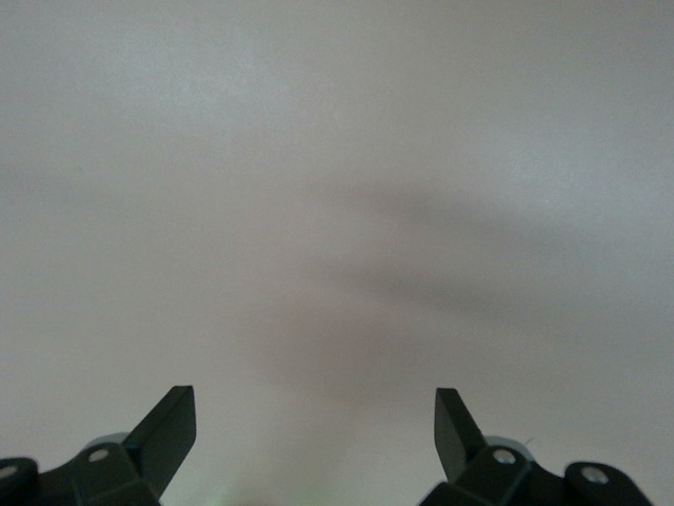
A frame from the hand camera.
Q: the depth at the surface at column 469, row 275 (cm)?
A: 52.9 cm
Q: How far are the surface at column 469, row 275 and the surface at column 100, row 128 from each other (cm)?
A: 50.4 cm
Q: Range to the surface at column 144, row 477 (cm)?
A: 10.8 cm
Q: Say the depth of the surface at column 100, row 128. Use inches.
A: 20.0 in
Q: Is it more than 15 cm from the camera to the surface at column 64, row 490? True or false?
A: False
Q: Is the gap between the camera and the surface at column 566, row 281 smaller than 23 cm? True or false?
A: False
